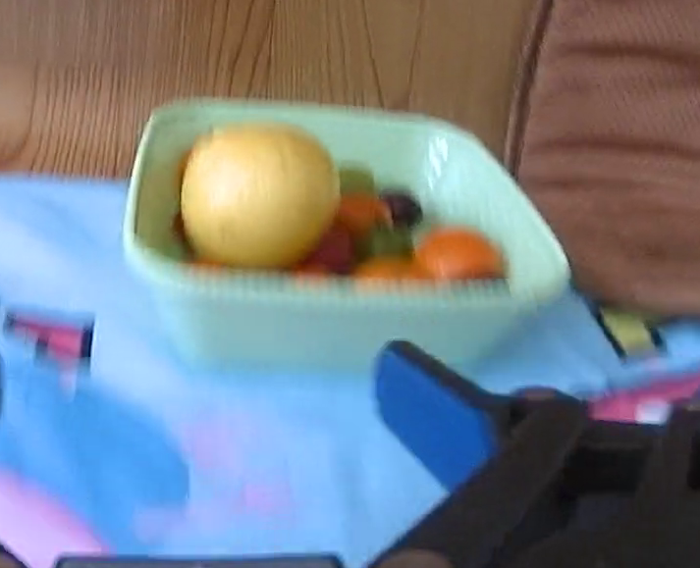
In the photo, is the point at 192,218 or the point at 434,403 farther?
the point at 192,218

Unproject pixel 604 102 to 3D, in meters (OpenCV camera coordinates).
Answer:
(0.169, -0.111, 0.448)

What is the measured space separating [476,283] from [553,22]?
0.682 ft

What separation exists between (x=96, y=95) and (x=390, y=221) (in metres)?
0.194

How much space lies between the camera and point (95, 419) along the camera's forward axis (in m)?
0.245

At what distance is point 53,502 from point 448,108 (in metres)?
0.341

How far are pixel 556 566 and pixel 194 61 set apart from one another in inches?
15.47

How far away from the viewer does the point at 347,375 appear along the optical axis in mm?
285

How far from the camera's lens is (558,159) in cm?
45.8

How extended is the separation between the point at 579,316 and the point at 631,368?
0.136ft

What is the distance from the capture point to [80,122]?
403 mm

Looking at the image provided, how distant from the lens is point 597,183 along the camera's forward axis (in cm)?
45.8

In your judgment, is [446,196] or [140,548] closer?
[140,548]

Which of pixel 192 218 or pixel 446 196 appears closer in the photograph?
pixel 192 218

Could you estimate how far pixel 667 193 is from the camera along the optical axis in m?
0.464

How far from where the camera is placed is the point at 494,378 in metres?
0.302

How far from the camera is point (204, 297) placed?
0.241 metres

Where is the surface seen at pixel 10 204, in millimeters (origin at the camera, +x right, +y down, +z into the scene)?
(-173, -38, 345)

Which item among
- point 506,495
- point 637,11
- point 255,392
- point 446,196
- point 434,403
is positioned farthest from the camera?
point 637,11

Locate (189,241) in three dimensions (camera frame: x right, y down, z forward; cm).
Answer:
(-6.5, -1.7, 29.2)

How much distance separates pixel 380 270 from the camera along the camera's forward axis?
0.311 meters

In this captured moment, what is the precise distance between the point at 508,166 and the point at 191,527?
0.320 metres

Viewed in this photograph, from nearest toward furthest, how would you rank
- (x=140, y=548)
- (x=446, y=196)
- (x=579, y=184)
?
(x=140, y=548), (x=446, y=196), (x=579, y=184)
